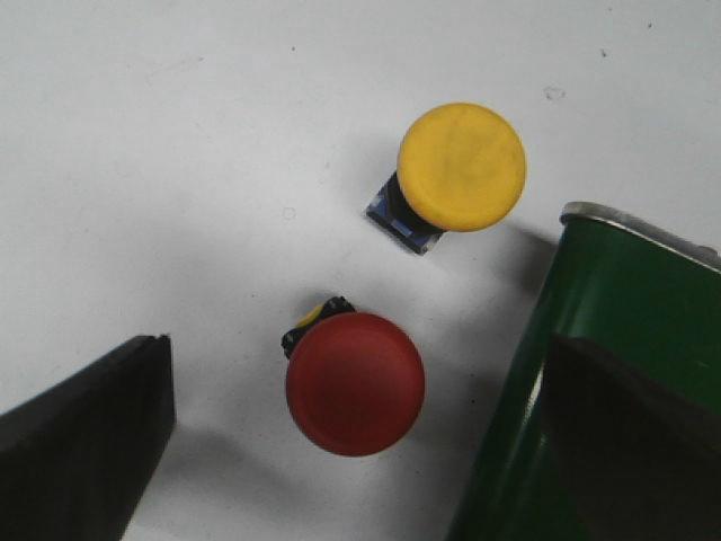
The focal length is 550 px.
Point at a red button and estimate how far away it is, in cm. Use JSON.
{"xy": [356, 380], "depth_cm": 15.1}
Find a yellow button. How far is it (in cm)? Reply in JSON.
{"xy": [462, 158], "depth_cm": 16.2}
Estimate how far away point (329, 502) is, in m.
0.220
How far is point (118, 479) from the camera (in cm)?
8.2
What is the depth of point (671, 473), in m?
0.070
